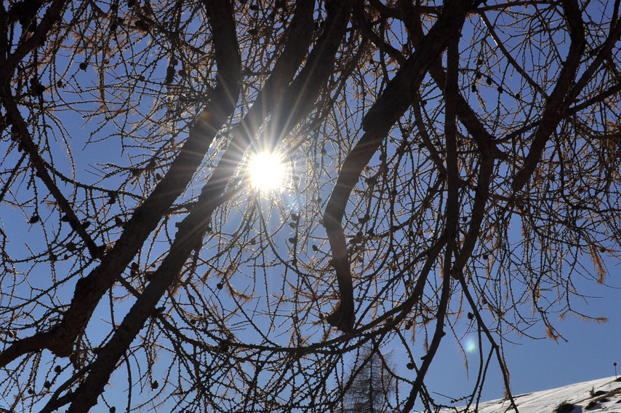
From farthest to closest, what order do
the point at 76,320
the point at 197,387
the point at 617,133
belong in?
the point at 617,133
the point at 197,387
the point at 76,320

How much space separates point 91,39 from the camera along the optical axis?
395 cm

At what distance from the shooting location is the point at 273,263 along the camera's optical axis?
3415 mm

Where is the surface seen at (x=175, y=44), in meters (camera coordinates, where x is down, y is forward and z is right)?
(-0.78, 3.34, -0.65)

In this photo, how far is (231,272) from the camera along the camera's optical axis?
146 inches

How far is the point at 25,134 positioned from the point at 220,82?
3.45ft

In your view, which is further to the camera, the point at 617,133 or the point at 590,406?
the point at 590,406

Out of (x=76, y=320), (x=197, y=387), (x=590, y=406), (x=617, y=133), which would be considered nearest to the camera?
(x=76, y=320)

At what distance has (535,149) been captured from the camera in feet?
10.1

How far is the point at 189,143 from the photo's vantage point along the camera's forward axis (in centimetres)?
269

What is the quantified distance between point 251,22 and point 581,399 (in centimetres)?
3588

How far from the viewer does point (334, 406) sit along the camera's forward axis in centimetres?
239

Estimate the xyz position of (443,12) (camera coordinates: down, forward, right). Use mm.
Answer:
(-734, 2518, 514)

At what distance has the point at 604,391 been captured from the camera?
33.7 meters

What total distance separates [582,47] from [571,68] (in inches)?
5.5

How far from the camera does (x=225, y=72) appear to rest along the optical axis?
2.94 meters

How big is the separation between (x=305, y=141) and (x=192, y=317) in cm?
143

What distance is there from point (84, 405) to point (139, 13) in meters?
2.01

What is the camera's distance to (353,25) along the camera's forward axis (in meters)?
3.79

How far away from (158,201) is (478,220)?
1.38 metres

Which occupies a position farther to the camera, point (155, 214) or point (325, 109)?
point (325, 109)

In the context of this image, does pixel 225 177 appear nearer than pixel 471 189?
Yes

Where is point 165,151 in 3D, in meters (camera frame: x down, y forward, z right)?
(-0.28, 3.48, -0.75)
